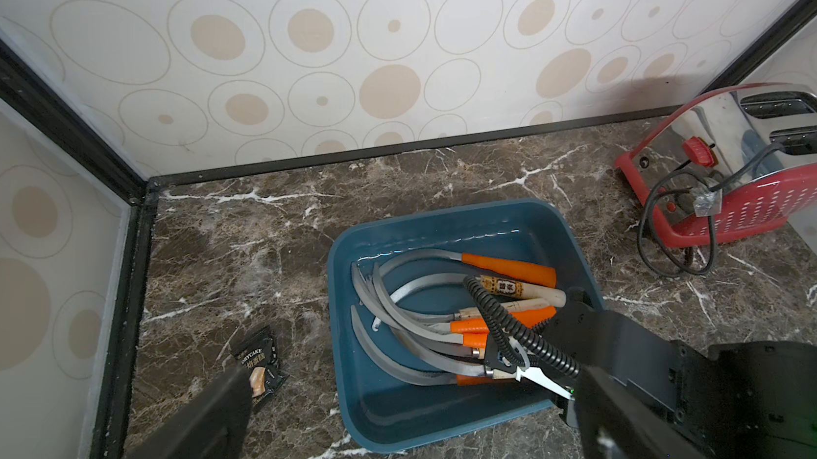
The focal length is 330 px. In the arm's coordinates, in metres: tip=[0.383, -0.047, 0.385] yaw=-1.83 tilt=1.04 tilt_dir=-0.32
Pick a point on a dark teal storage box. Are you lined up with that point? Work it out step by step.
Dark teal storage box: pixel (406, 403)
Going straight down, the gripper lands at: (384, 412)
Error right in the picture: about 0.026 m
Error up in the picture: about 0.010 m
Picture right, in the arm's axes = (cos(yaw), sin(yaw)) = (cos(-1.83), sin(-1.83)) = (-0.256, -0.967)
Picture up, in the arm's axes = (-sin(yaw), cos(yaw)) = (0.967, -0.256)
Move = error right * picture right + error up * picture up = 0.026 * (-0.256, -0.967) + 0.010 * (0.967, -0.256) = (0.003, -0.028) m
New position = tip + move = (0.383, -0.047) + (0.003, -0.028) = (0.386, -0.075) m
Distance to move = sqrt(0.003^2 + (-0.028)^2) = 0.028 m
Lined up (within 0.02 m)? 0.028 >= 0.02, so no
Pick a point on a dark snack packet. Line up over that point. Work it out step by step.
Dark snack packet: pixel (258, 364)
Going straight down, the gripper lands at: (384, 412)
Error right in the picture: about -0.157 m
Error up in the picture: about 0.048 m
Picture right, in the arm's axes = (cos(yaw), sin(yaw)) = (cos(-1.83), sin(-1.83)) = (-0.256, -0.967)
Picture up, in the arm's axes = (-sin(yaw), cos(yaw)) = (0.967, -0.256)
Move = error right * picture right + error up * picture up = -0.157 * (-0.256, -0.967) + 0.048 * (0.967, -0.256) = (0.087, 0.140) m
New position = tip + move = (0.383, -0.047) + (0.087, 0.140) = (0.470, 0.093) m
Distance to move = sqrt(0.087^2 + 0.140^2) = 0.165 m
Lined up to begin with (within 0.02 m)? 0.165 >= 0.02, so no
